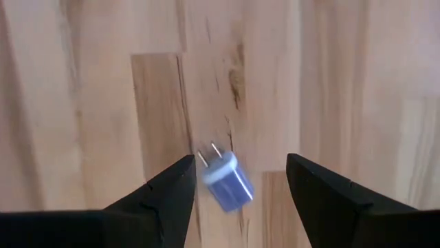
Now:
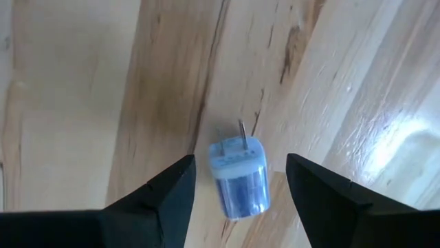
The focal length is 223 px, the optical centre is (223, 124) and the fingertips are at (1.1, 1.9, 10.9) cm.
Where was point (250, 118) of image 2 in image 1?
[226, 139]
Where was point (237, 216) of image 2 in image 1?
[230, 209]
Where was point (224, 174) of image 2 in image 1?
[211, 179]
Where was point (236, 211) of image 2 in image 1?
[227, 205]
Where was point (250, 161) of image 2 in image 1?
[224, 166]
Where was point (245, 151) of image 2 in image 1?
[221, 159]
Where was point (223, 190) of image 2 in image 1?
[214, 192]
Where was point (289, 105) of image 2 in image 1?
[251, 122]
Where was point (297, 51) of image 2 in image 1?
[239, 83]
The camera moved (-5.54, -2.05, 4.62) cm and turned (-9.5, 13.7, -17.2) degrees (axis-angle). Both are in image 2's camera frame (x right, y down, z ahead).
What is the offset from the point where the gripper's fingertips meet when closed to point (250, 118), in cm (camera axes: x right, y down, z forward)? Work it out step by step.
Match in image 1: (226, 139)
Lens distortion: small
Corrected for the turn = (226, 139) rotated by (9.5, -13.7, 17.2) degrees = (173, 94)
Parallax in x = 173 - 250 = -77 px
Pixels from centre = 173 - 223 = -50 px
Depth = (focal length × move right - pixels from centre × move ahead) / parallax = (223 × (-5.54) - (-50) × 4.62) / (-77) = (-1235.42 - (-231)) / (-77) = -1004.42 / (-77) = 13.0 cm
Right of the camera = (x - centre x) × depth / focal length = (250 - 223) × 13.0 / 223 = 1.6 cm
Down from the camera = (y - centre y) × depth / focal length = (118 - 124) × 13.0 / 223 = -0.3 cm
From the fingertips = (right, down, depth) - fingertips = (1.6, -0.3, 13.0) - (1.1, 1.9, 10.9) = (0.5, -2.2, 2.1) cm
Between the fingers? no
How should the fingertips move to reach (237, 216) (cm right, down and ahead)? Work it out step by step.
Match in image 1: (230, 209)
Lens distortion: small
Corrected for the turn = (230, 209) rotated by (9.5, -13.7, 17.2) degrees = (158, 162)
Parallax in x = 158 - 237 = -79 px
Pixels from centre = 158 - 223 = -65 px
Depth = (focal length × move right - pixels from centre × move ahead) / parallax = (223 × (-5.54) - (-65) × 4.62) / (-79) = (-1235.42 - (-300.3)) / (-79) = -935.12 / (-79) = 11.8 cm
Right of the camera = (x - centre x) × depth / focal length = (237 - 223) × 11.8 / 223 = 0.7 cm
Down from the camera = (y - centre y) × depth / focal length = (216 - 124) × 11.8 / 223 = 4.9 cm
From the fingertips = (right, down, depth) - fingertips = (0.7, 4.9, 11.8) - (1.1, 1.9, 10.9) = (-0.4, 3.0, 0.9) cm
Between the fingers? no
